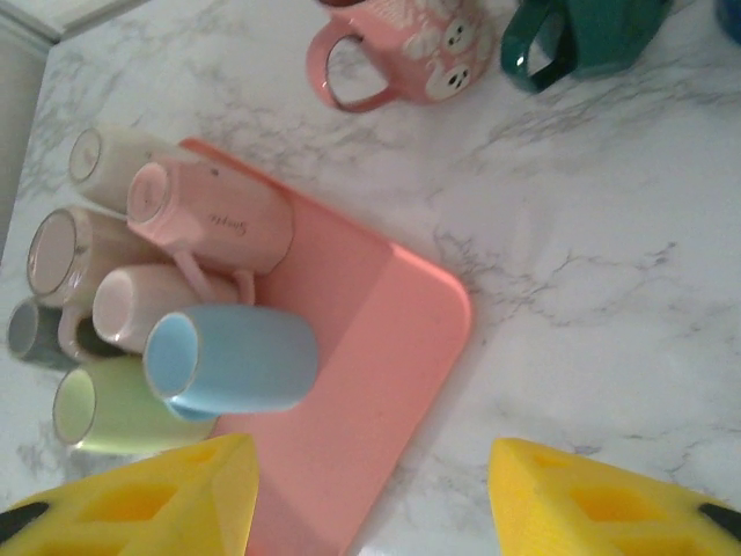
[request] If the handle at (336, 29) were shoved sideways into the pale mug at (134, 295), which side of the handle at (336, 29) would take the hit, right or left, as the camera sees it?
[reply] left
[request] Measuring x from the photo's centre, increasing to the right, is the pink mug at (217, 219)'s horizontal error positive or negative?
[reply] negative
[request] To touch the pink mug at (217, 219) and then the handle at (336, 29), should the gripper travel to the right or left?
[reply] right
[request] If objects in the photo were listed from top to bottom, which of the pink mug at (217, 219) or the handle at (336, 29) would come later?
[reply] the pink mug
[request] Which sideways error, left or right from the camera's view, does the gripper have when the pale mug at (134, 295) is the reference?
[reply] right
